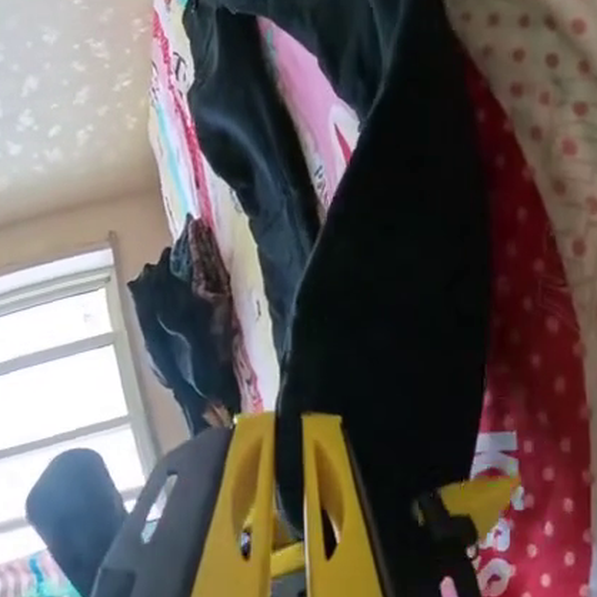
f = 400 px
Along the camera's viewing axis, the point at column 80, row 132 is 6 ft out.
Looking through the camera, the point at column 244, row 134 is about 2 ft away.
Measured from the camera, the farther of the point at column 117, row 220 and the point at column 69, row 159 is the point at column 117, row 220.
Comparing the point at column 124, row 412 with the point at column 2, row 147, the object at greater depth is the point at column 124, row 412.
